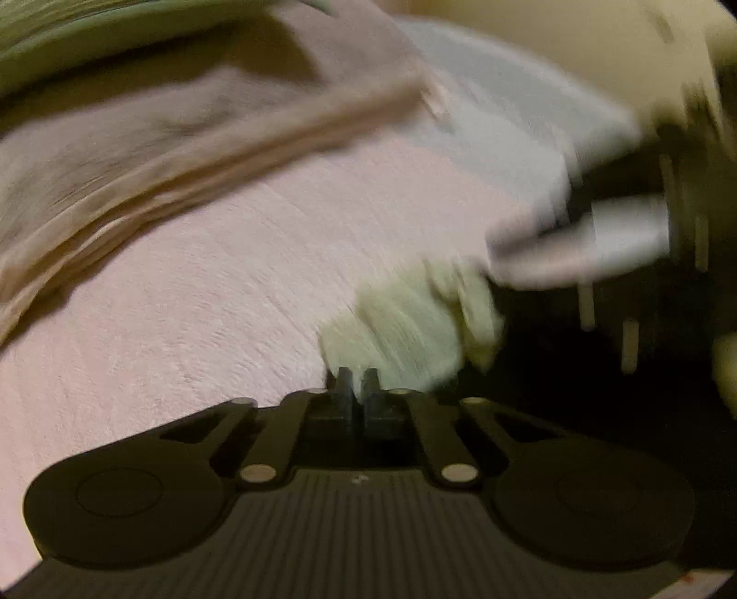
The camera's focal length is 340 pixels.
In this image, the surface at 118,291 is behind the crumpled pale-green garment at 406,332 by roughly 27 mm.
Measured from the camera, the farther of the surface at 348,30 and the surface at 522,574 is the surface at 348,30.
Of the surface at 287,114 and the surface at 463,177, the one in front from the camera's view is the surface at 287,114.
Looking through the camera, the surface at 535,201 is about 310 mm away.
